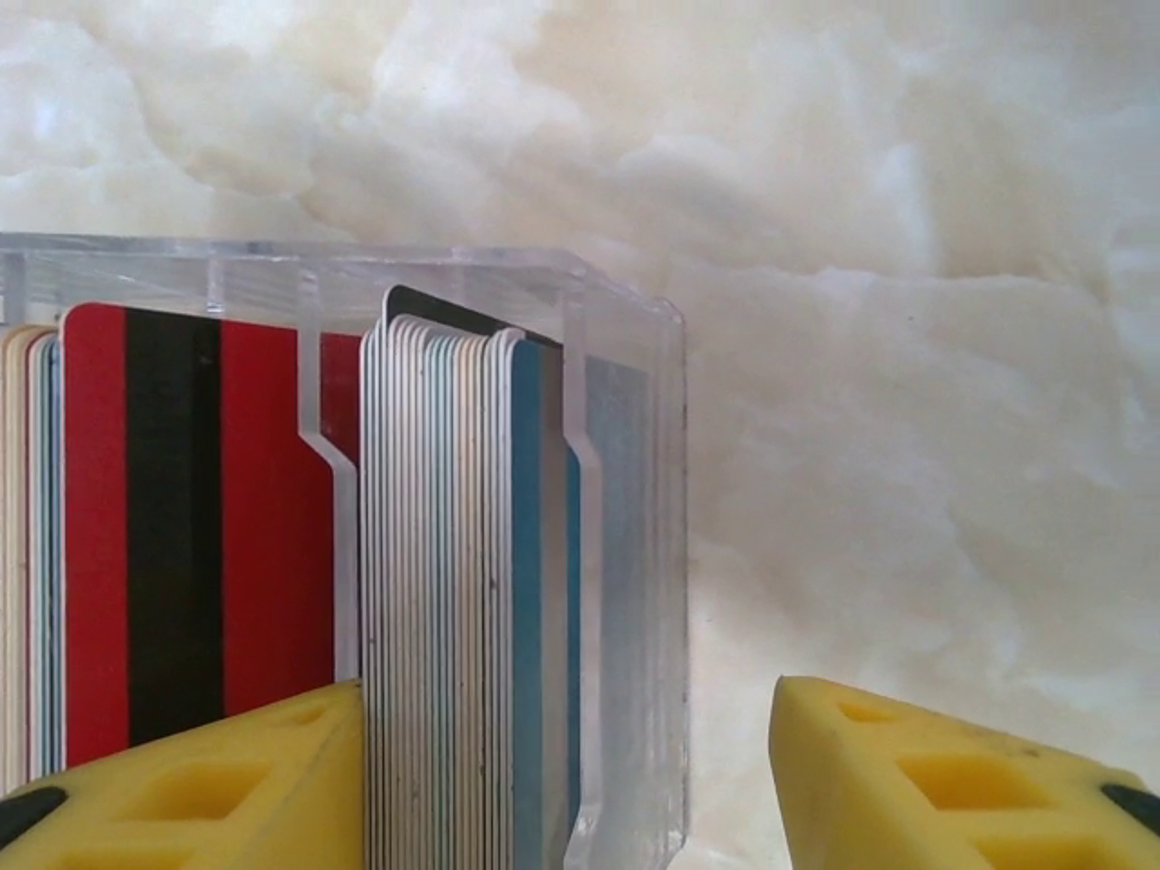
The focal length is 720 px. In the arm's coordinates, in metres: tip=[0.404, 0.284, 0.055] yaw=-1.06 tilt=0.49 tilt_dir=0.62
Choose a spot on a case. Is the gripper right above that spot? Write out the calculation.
Case: pixel (622, 336)
Spot straight below the gripper: (596, 633)
Error right in the image: about 0.006 m
Error up in the image: about 0.055 m
Image right, in the arm's axes = (cos(yaw), sin(yaw)) = (cos(-1.06), sin(-1.06)) = (0.489, -0.872)
Image up, in the arm's axes = (-sin(yaw), cos(yaw)) = (0.872, 0.489)
Move = error right * image right + error up * image up = 0.006 * (0.489, -0.872) + 0.055 * (0.872, 0.489) = (0.051, 0.022) m
Goal = tip + move = (0.404, 0.284) + (0.051, 0.022) = (0.455, 0.306) m
Length of the move = sqrt(0.051^2 + 0.022^2) = 0.056 m
Lined up (within 0.02 m)? 0.056 >= 0.02, so no
